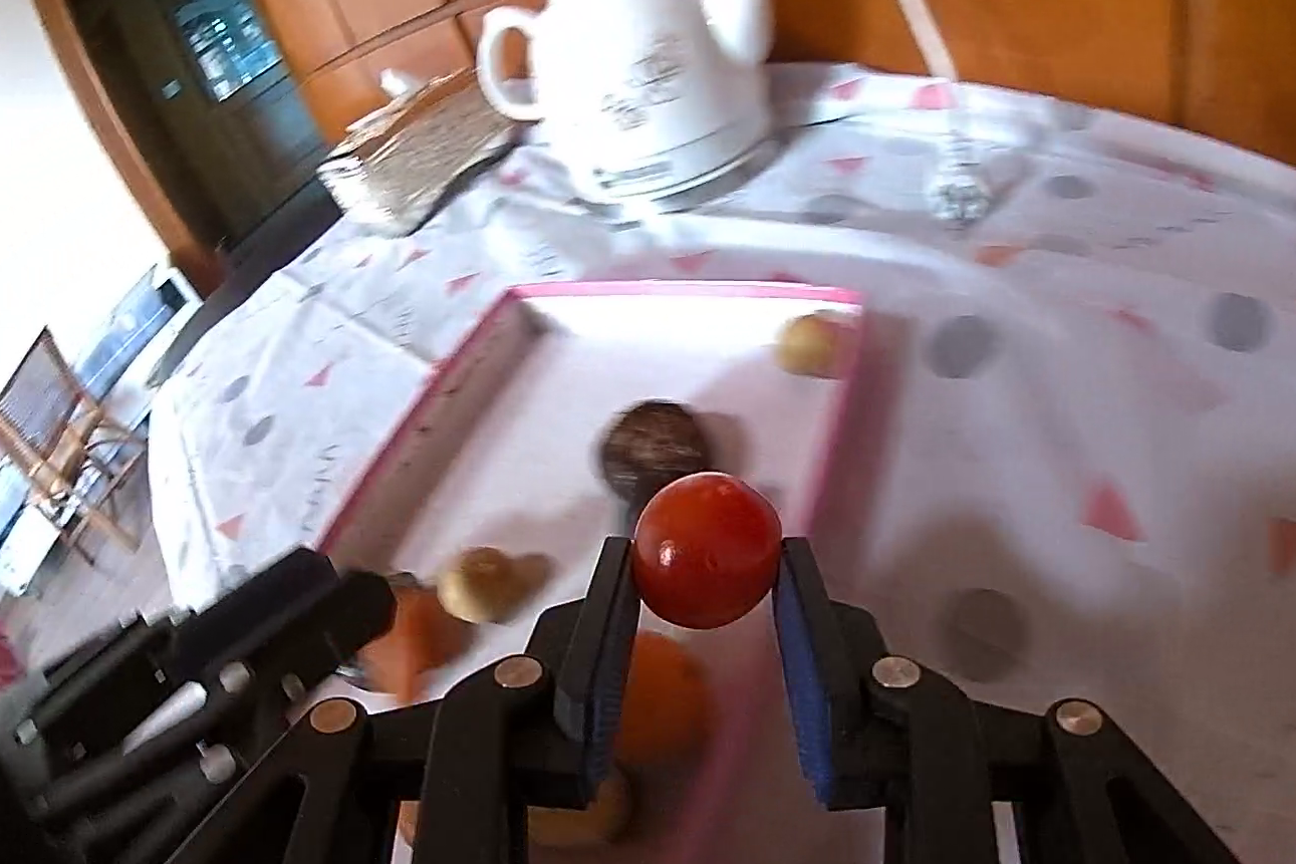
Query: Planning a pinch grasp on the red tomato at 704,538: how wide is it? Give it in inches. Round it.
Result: around 1 inch
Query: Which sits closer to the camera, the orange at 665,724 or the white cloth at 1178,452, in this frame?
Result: the orange
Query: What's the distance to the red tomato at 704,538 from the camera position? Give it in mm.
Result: around 108 millimeters
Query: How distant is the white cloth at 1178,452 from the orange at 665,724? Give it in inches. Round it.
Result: around 8 inches
